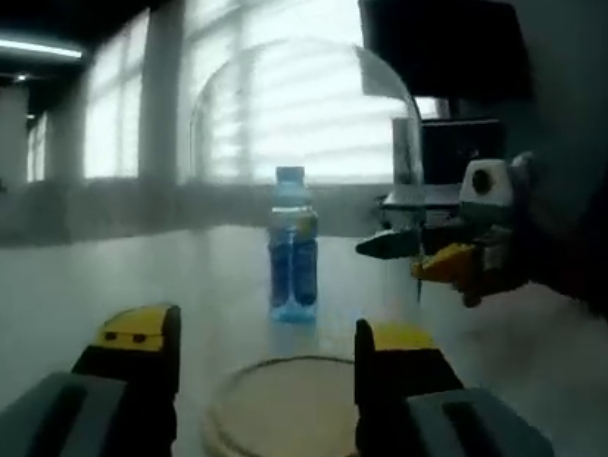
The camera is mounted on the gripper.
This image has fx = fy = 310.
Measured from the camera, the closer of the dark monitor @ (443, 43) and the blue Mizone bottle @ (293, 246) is the blue Mizone bottle.
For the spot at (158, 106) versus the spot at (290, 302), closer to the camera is the spot at (290, 302).
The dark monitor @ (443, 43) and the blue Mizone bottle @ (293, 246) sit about 88.2 centimeters from each other.
